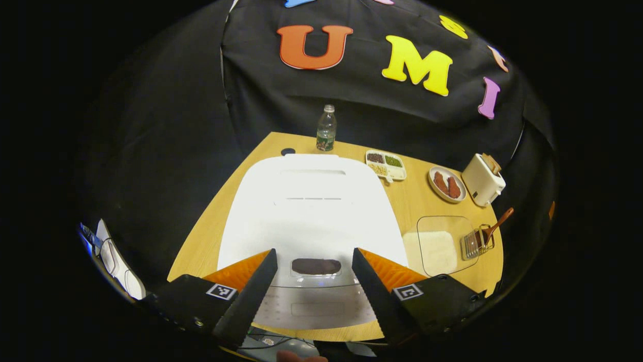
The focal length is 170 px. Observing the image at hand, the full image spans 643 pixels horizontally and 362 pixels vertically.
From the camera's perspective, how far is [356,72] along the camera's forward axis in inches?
21.23

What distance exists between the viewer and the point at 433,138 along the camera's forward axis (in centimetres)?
65.9

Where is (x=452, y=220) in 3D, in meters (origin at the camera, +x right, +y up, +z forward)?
(0.440, -0.147, 0.403)

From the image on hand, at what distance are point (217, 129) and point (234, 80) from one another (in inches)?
11.19

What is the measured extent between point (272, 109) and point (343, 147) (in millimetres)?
397

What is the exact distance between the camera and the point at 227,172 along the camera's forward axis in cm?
80.6

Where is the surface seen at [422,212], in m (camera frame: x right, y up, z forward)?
(0.307, -0.108, 0.425)

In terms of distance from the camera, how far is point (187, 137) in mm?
497

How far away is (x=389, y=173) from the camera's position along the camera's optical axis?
538 mm

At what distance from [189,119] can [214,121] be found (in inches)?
5.81

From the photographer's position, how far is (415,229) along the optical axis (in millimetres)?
368

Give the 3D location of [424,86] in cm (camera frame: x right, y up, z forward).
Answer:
(46.7, 48.9, 51.0)

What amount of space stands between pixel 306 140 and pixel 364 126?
11.30 inches

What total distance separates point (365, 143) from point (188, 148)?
837 mm

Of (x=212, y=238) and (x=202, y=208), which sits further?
(x=202, y=208)

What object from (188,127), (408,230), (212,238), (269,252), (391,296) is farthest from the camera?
(188,127)

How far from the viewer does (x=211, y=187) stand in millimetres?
725

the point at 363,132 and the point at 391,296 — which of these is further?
the point at 363,132

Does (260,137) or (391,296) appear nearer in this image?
(391,296)

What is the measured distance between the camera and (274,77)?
568 millimetres

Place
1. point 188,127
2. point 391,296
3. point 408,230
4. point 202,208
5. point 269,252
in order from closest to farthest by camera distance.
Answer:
1. point 391,296
2. point 269,252
3. point 408,230
4. point 188,127
5. point 202,208

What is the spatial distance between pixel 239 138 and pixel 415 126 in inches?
36.07

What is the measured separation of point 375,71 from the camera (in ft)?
1.719
